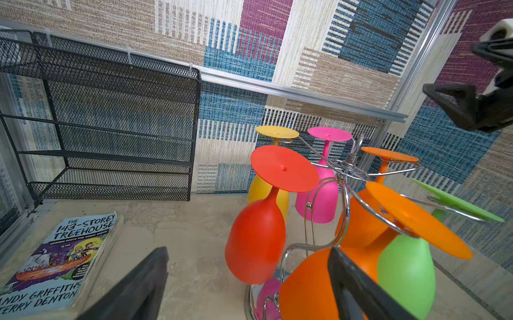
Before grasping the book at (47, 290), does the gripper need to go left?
Yes

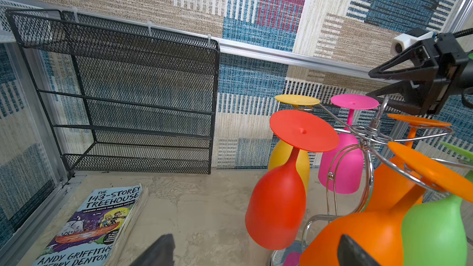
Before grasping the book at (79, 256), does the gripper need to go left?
Yes

